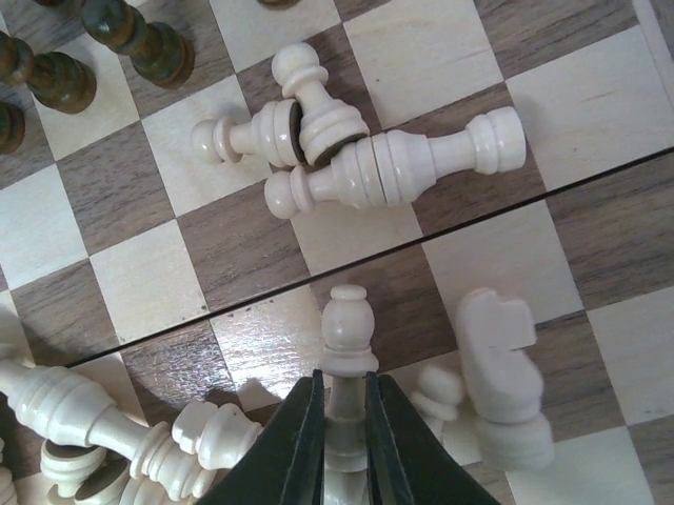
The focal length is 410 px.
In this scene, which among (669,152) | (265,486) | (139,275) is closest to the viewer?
(265,486)

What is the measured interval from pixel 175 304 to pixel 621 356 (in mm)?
115

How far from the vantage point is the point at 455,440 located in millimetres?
105

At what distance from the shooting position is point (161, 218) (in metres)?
0.12

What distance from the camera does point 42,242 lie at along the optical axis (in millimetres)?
123

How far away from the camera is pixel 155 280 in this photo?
4.59 inches

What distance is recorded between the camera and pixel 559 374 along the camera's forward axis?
0.326 ft

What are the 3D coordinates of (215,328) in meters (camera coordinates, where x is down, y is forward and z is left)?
(0.021, 0.114, 0.033)

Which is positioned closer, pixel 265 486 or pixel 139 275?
pixel 265 486

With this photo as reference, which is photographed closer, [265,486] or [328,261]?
[265,486]

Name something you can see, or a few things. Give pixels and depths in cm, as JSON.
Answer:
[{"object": "cream knight", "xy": [501, 358], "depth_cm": 9.0}, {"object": "cream bishop", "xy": [348, 326], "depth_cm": 9.4}]

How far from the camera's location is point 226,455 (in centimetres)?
10.3

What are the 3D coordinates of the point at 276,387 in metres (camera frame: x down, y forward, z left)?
(0.036, 0.112, 0.015)

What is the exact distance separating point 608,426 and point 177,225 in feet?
0.40

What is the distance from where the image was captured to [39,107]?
12.1 centimetres

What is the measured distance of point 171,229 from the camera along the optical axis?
11.5 cm

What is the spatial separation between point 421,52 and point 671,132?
0.195 ft

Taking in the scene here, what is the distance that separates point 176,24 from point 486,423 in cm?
12.9
